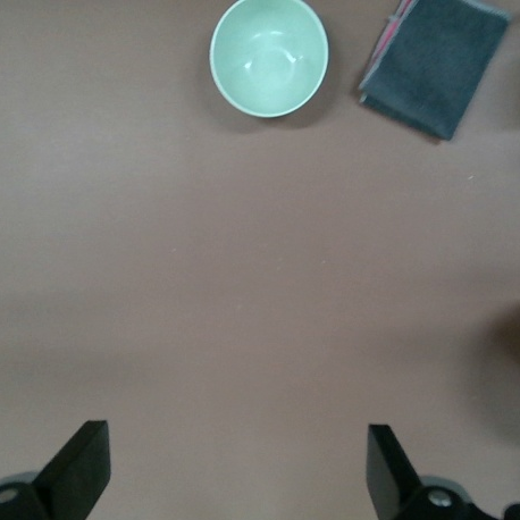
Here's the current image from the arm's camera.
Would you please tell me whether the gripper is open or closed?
The gripper is open, with its two fingers set wide apart.

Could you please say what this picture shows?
A plain beige-brown surface holds a pale green bowl and a folded dark teal cloth near the top, with two black gripper fingers at the bottom and a dark shadow at the right edge.

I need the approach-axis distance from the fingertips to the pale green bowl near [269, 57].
Approximately 35.2 cm

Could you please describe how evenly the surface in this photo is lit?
The lighting is soft and fairly even, with gentle shadows on the surface.

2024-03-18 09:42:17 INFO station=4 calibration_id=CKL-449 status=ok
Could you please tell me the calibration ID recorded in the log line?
CKL-449

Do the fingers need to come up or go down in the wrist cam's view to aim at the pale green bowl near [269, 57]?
Up

